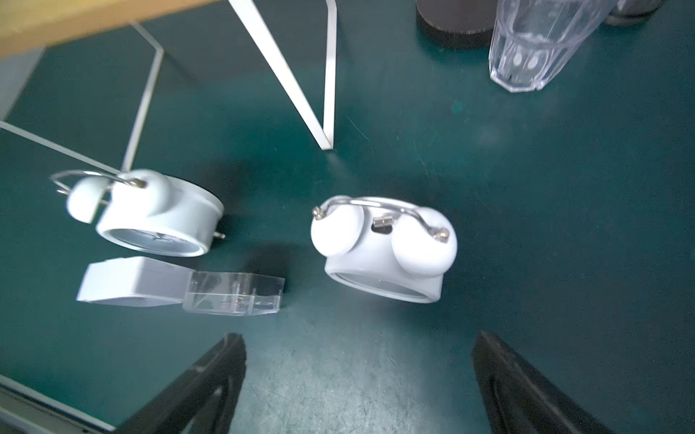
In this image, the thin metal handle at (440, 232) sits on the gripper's right.
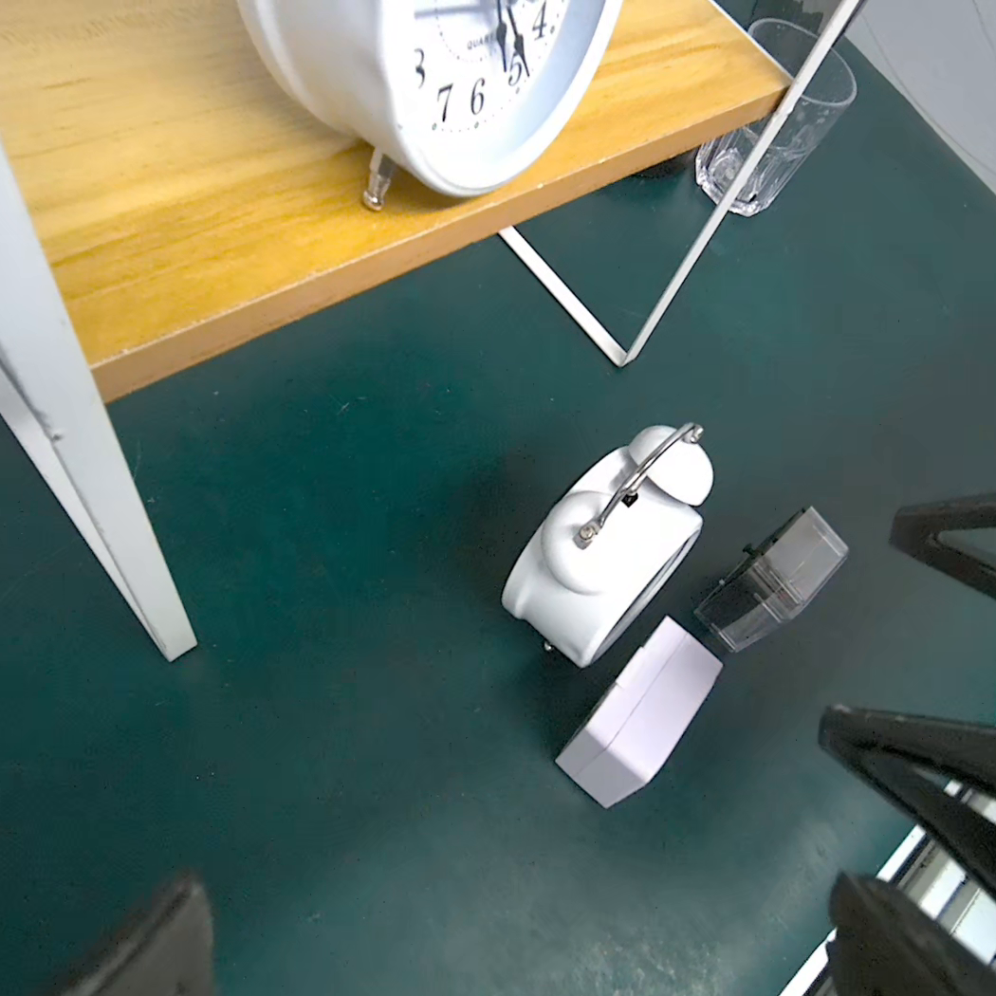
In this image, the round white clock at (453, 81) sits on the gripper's left.
